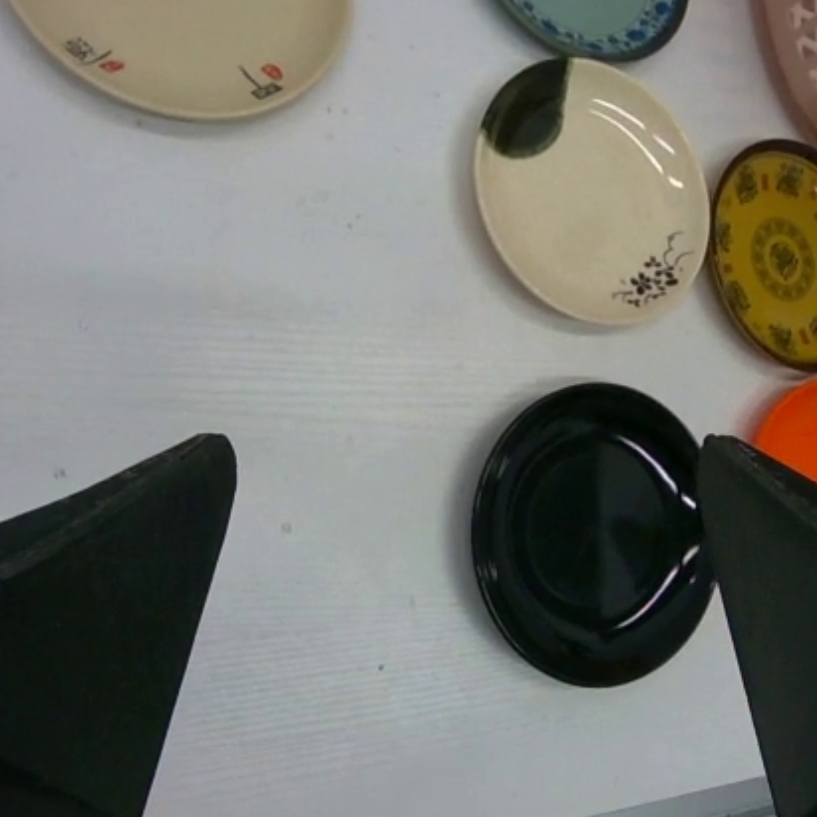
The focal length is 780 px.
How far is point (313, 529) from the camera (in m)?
0.339
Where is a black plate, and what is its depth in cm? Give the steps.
Location: (593, 535)
Edge pixels: (568, 385), (608, 687)
Apparent size = sqrt((608 - 568)^2 + (687 - 385)^2) = 305 px
Real size ≈ 14.8 cm
Distance from the camera = focal length * real size / apparent size = 780 * 14.8 / 305 = 37.8 cm
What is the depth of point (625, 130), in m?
0.449
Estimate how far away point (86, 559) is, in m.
0.097
